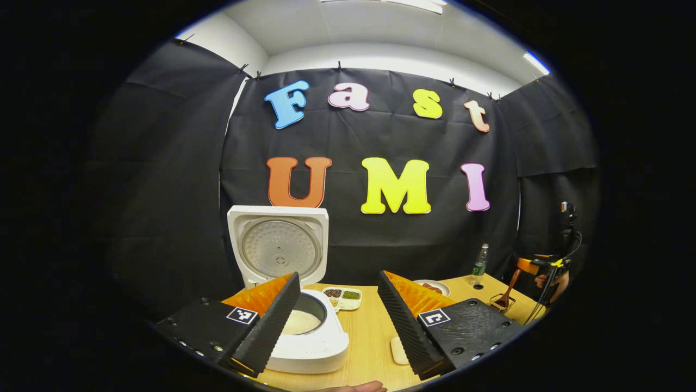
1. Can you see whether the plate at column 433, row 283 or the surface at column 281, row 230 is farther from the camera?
The plate at column 433, row 283 is the more distant one.
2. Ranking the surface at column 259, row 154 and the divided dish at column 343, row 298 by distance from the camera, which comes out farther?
The more distant is the surface at column 259, row 154.
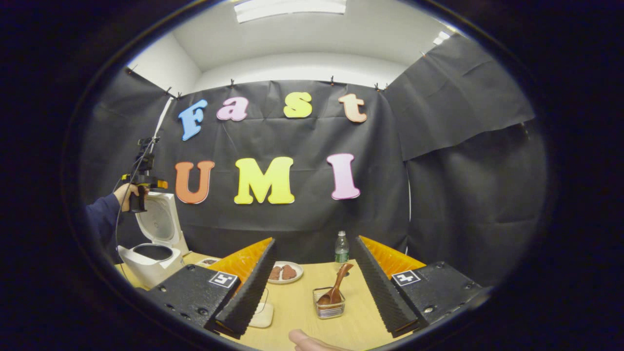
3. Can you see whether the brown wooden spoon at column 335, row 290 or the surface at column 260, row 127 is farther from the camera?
The surface at column 260, row 127 is the more distant one.
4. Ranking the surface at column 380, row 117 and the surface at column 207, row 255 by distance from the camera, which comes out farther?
The more distant is the surface at column 380, row 117.
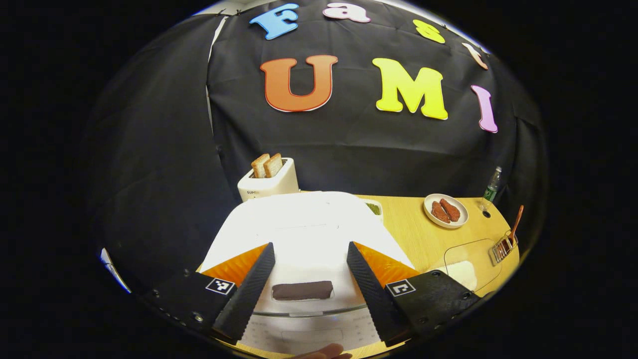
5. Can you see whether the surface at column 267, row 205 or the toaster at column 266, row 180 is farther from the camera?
The toaster at column 266, row 180 is the more distant one.
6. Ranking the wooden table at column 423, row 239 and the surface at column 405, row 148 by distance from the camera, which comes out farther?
The more distant is the surface at column 405, row 148.
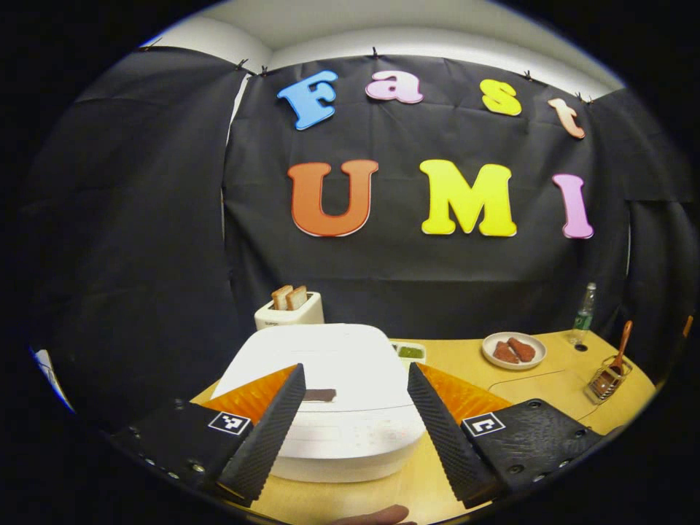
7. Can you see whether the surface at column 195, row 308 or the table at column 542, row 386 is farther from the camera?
The surface at column 195, row 308 is the more distant one.
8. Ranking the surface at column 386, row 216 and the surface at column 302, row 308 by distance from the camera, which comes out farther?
The more distant is the surface at column 386, row 216.
